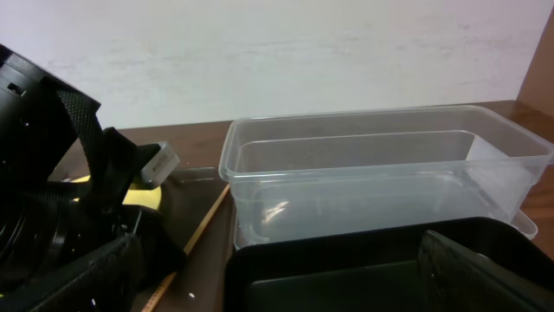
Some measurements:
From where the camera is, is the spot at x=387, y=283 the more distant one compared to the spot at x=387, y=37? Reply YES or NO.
NO
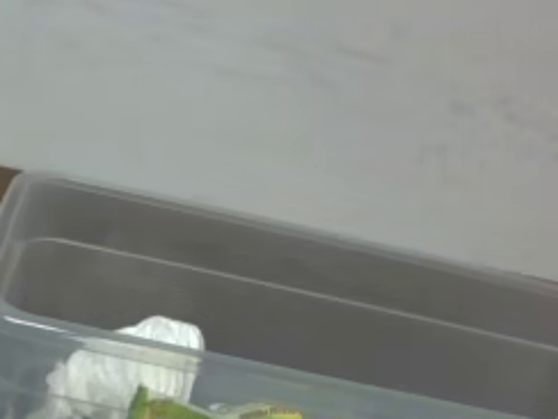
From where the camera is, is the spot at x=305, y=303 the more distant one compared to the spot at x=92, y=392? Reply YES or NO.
YES
